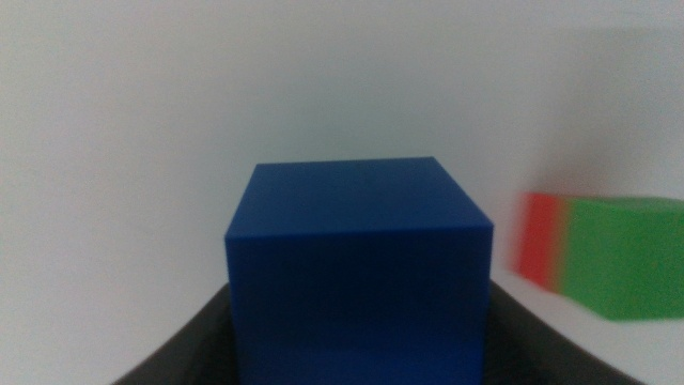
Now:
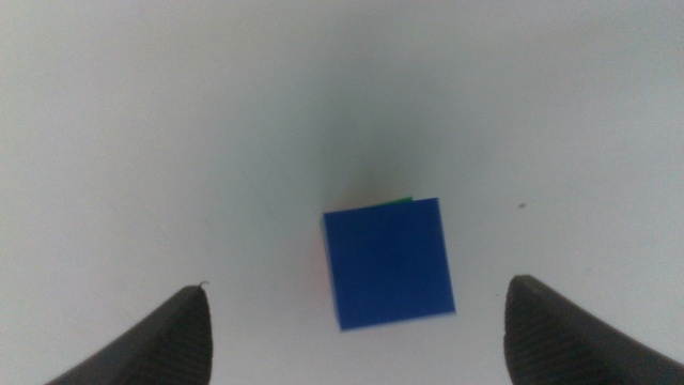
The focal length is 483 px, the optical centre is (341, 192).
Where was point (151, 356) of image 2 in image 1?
on the gripper
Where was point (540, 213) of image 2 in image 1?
out of view
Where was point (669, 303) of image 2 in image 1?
out of view
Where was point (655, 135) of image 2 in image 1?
out of view
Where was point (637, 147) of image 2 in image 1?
out of view
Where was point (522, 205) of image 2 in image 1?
out of view
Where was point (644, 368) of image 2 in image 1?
on the gripper
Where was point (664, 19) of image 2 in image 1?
out of view
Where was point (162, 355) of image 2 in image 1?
on the gripper
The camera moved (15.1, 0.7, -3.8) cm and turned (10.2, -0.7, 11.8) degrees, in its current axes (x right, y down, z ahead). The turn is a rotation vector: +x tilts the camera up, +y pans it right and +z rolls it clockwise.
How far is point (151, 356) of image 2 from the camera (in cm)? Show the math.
Same point in image 1: it moves with the camera, so can't triangulate
Estimated depth ≈ 8.7 cm
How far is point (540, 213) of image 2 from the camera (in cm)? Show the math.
Same point in image 1: out of view, so can't triangulate
Estimated depth ≈ 33.9 cm
